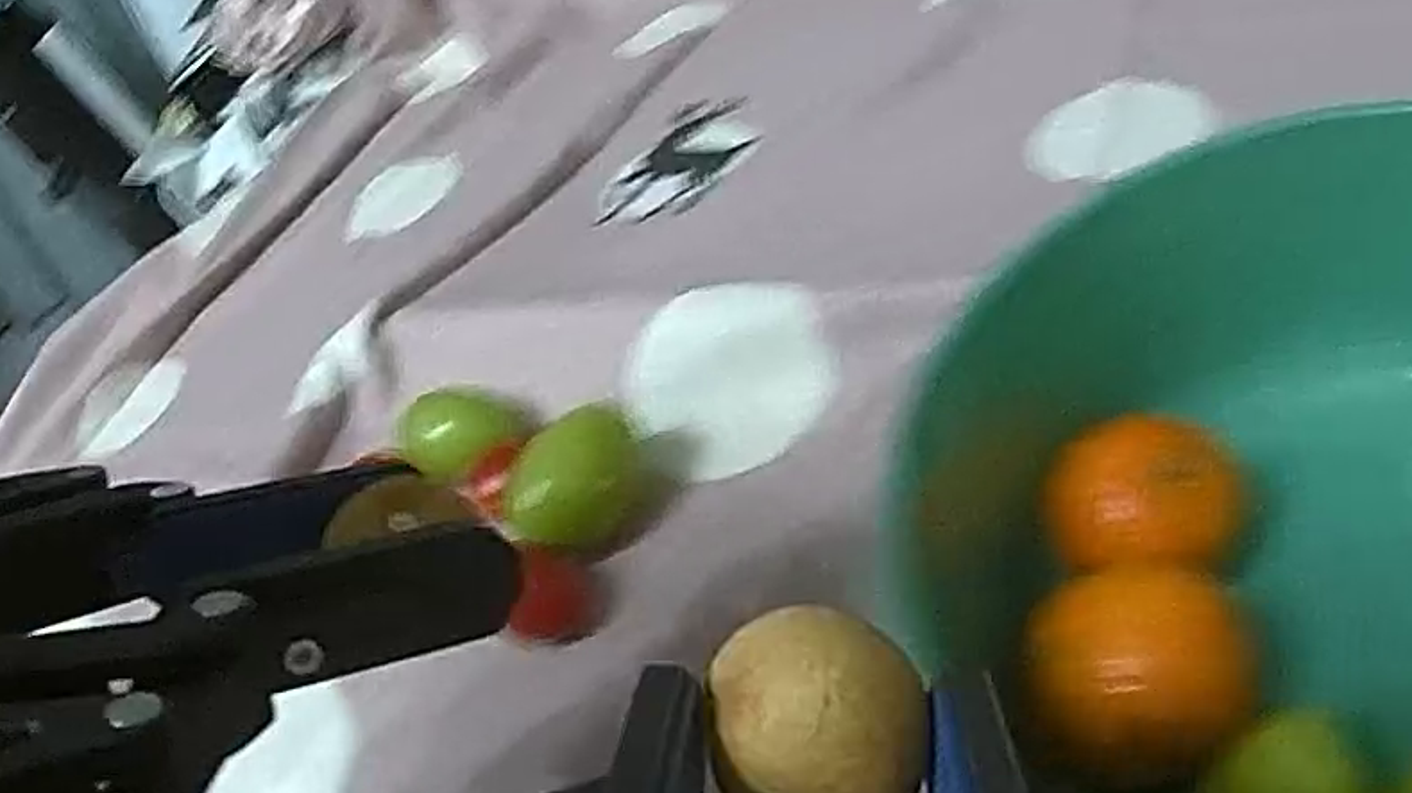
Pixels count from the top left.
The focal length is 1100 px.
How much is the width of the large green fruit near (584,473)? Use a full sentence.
The large green fruit near (584,473) measures 39 millimeters across.
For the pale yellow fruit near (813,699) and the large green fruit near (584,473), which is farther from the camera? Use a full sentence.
Of the pair the pale yellow fruit near (813,699) and the large green fruit near (584,473), the one farther out is the large green fruit.
